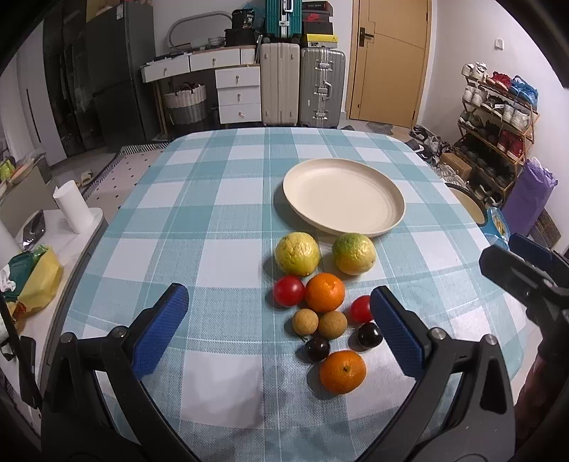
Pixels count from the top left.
Relative to the cream plate at 340,196, where is the green-yellow round fruit at 297,252 along the camera's left/right, up/down and forward/back axes?
Answer:
83 mm left / 73 mm down / 132 mm back
Is the green-yellow round fruit at 297,252 narrow enough to grasp if the fingers open to 70 mm? True or false?
Answer:
true
